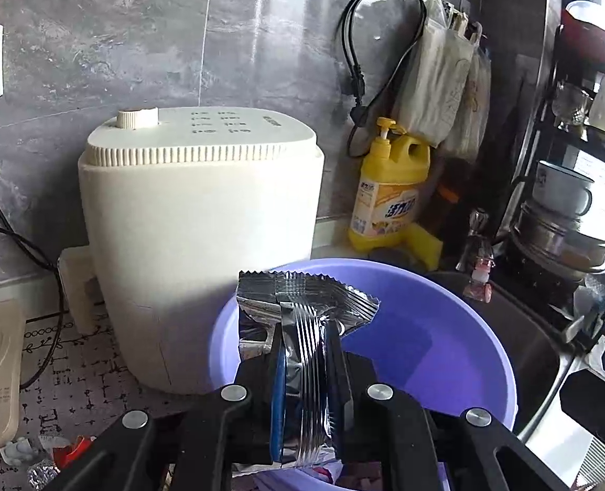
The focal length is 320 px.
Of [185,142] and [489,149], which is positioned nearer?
[185,142]

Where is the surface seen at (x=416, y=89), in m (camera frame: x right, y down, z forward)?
(0.190, -0.261, 0.471)

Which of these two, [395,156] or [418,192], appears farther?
[418,192]

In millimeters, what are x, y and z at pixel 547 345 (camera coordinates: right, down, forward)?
(435, 175, 430)

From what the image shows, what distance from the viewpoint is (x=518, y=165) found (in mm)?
552

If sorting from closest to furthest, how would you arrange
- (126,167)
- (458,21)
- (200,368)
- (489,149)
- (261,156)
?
(126,167) → (261,156) → (200,368) → (458,21) → (489,149)

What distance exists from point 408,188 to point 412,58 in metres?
0.237

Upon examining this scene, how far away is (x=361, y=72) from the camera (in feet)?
1.503

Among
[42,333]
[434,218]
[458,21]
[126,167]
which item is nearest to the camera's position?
[126,167]

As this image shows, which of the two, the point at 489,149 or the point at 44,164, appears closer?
the point at 44,164

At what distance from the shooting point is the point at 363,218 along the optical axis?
0.557 metres

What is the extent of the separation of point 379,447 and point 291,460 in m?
0.040

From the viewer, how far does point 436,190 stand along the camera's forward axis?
664 mm

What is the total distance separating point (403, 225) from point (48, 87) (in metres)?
0.613

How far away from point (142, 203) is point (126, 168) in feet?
0.082

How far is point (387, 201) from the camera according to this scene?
54.0 centimetres

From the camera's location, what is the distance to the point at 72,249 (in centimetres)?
28.0

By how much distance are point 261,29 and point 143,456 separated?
0.455 m

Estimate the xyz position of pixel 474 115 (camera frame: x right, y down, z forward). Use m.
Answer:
(0.336, -0.256, 0.533)

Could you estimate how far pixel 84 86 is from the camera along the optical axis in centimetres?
28.1

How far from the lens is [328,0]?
0.377 metres

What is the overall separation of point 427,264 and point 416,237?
0.057 m

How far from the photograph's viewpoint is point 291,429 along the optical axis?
3.74 inches
